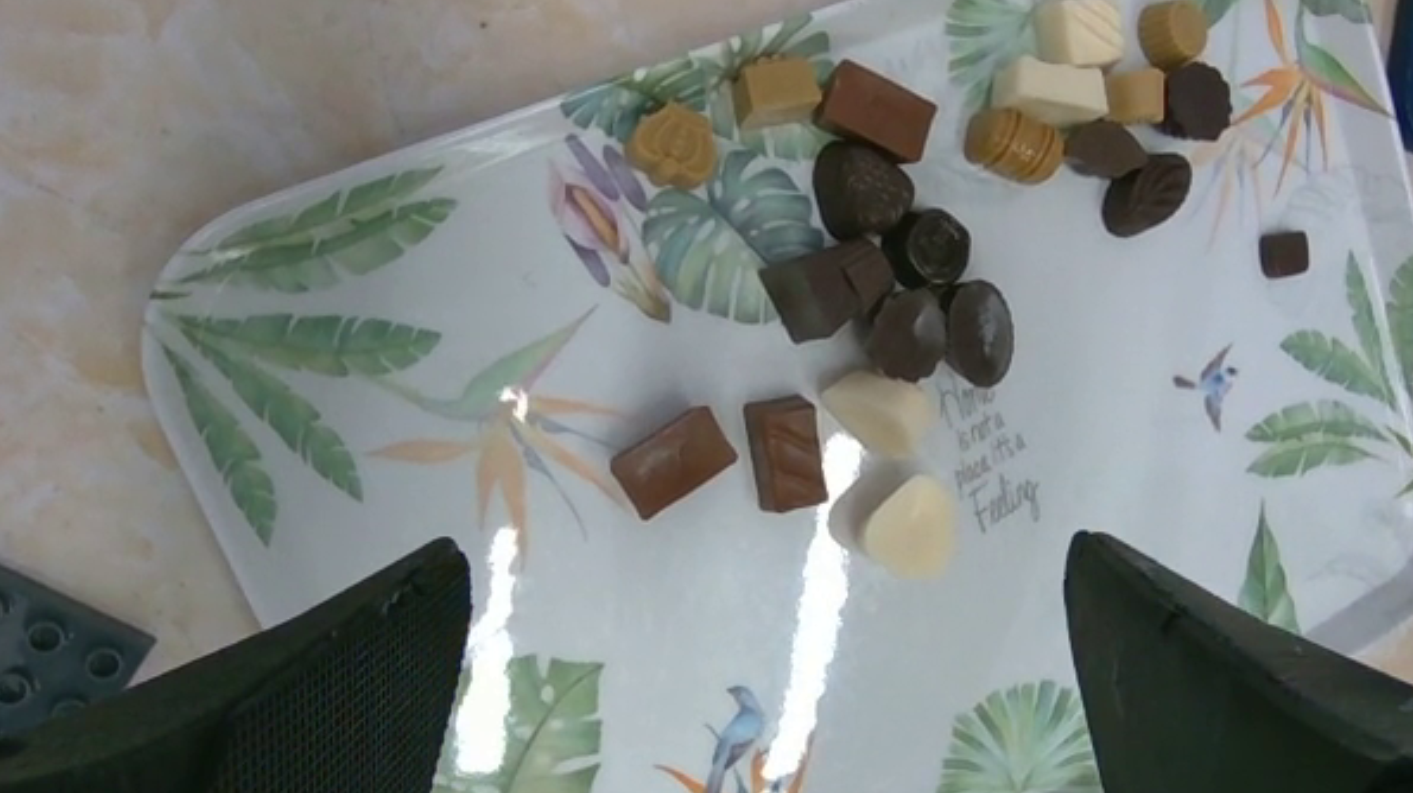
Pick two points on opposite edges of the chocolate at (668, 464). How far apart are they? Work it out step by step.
Actual span ≈ 3.4 cm
Edges: (625, 492), (720, 433)
Span in the image = √((720 − 625)² + (492 − 433)²) = 112 px
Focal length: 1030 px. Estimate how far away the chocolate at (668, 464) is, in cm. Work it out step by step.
Depth = focal length × actual span / span in the image = 1030 × 3.4 / 112 = 31.3 cm
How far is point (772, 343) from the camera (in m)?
0.339
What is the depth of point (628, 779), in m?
0.336
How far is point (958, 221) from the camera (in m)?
0.344
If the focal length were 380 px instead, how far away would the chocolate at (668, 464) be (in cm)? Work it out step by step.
Depth = focal length × actual span / span in the image = 380 × 3.4 / 112 = 11.5 cm
